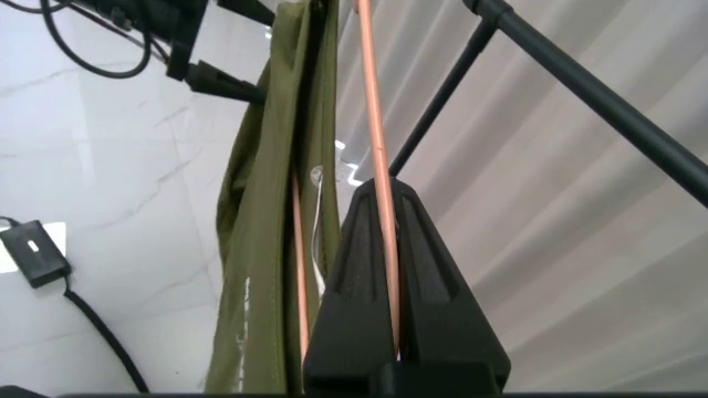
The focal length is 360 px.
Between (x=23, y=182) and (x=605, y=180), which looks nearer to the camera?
(x=605, y=180)

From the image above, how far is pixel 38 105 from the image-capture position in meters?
1.411

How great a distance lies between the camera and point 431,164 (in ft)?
4.991

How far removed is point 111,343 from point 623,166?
1.489m

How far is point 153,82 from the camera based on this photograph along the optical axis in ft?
5.785

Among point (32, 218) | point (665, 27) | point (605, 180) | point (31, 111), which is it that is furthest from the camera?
point (31, 111)

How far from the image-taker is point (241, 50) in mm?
2337

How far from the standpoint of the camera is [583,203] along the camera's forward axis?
1.021 metres

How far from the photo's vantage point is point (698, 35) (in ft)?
2.589

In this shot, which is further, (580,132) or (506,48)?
(506,48)

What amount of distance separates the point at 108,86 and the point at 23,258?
0.916m

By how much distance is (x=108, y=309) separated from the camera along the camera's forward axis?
1057 mm

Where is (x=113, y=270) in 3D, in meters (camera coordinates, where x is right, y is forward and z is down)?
(-0.756, 1.133, 0.228)

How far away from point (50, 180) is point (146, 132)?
0.420 m

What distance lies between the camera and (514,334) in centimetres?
126.6

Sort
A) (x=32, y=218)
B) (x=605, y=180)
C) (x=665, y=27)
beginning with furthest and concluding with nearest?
(x=32, y=218), (x=605, y=180), (x=665, y=27)

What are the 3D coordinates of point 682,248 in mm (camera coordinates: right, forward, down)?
(802, 844, 118)

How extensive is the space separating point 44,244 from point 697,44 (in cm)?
179.8

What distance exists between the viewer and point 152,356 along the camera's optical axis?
102.4 cm

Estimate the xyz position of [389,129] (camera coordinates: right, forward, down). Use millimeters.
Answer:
(185, 1650, -321)

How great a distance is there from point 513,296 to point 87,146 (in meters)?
1.706

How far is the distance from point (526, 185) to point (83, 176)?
156.6 centimetres

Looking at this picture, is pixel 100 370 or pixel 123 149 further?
pixel 123 149
